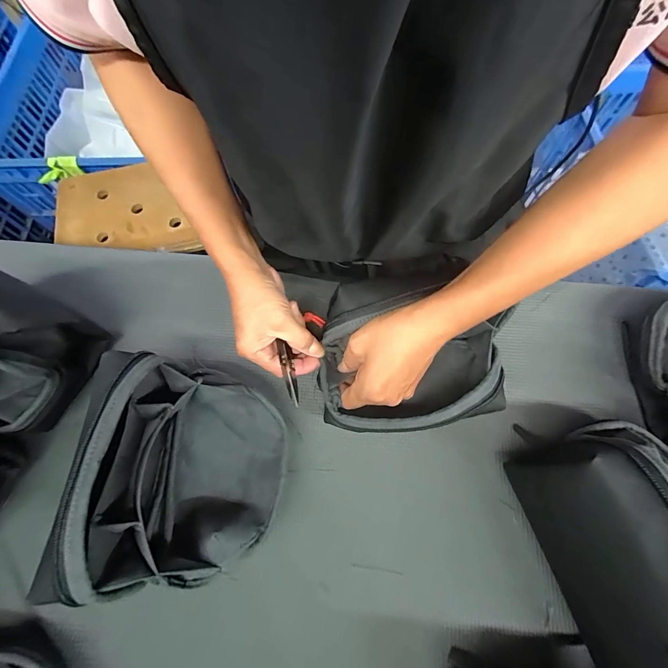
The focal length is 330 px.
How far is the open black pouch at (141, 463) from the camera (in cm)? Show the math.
Edge pixels: (151, 352), (76, 607)
True span ≈ 20.6 cm
Span in the image = √((151 − 76)² + (607 − 352)²) = 266 px
Distance = focal length × true span / span in the image = 330 × 20.6 / 266 = 25.6 cm
